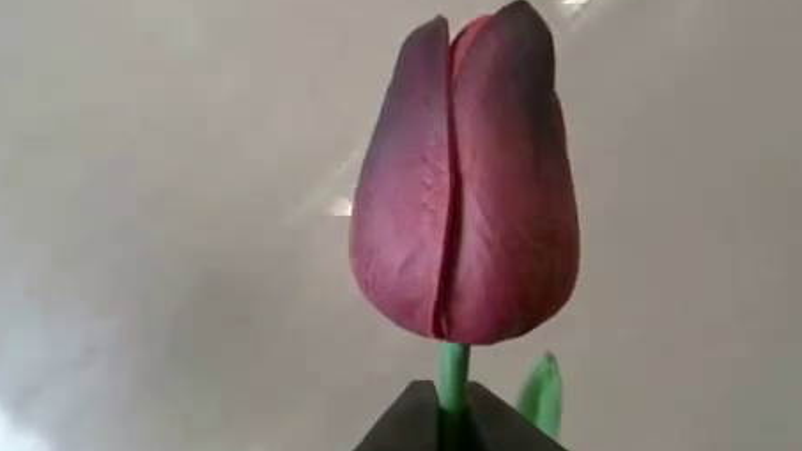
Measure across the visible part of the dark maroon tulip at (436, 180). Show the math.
Real size ≈ 3.1 cm
Opposite edges: (356, 192), (568, 162)
Apparent size = √((568 - 356)² + (192 - 162)²) = 214 px
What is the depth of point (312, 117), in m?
0.19
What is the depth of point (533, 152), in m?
0.08
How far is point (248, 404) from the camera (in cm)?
18.3
